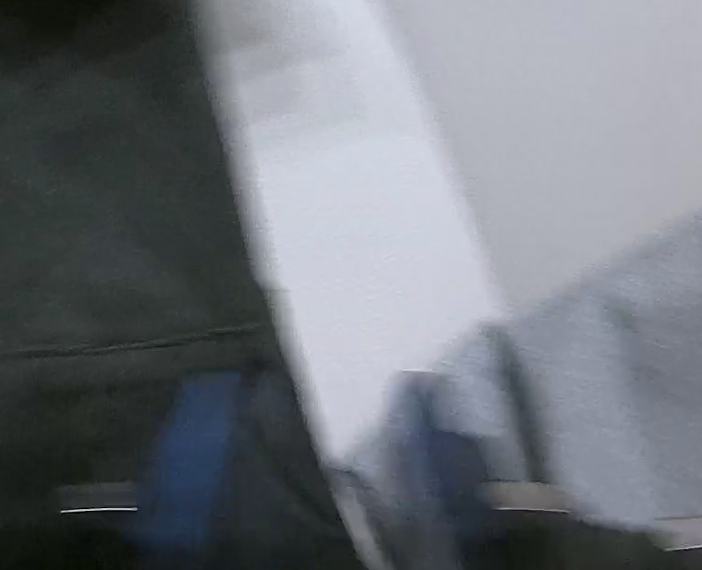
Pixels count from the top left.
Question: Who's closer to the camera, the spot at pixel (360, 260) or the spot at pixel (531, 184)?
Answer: spot at pixel (360, 260)

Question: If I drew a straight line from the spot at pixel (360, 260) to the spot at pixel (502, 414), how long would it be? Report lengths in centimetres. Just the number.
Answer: 7.9

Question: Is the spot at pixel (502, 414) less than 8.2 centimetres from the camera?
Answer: No.

